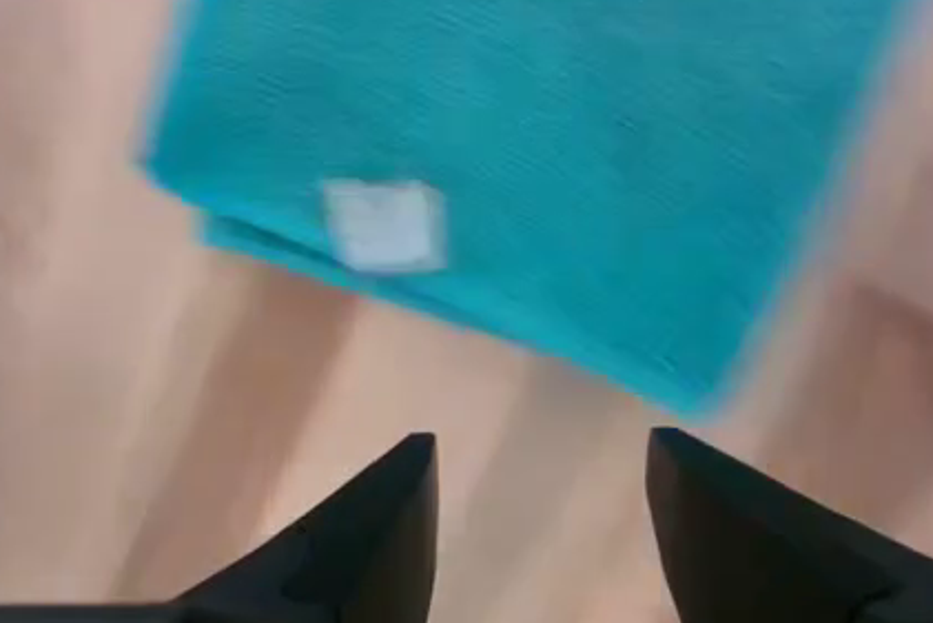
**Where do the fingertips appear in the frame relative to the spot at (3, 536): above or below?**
above

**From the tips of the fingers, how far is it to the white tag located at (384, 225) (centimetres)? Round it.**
8 centimeters

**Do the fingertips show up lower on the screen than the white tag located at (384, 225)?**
yes

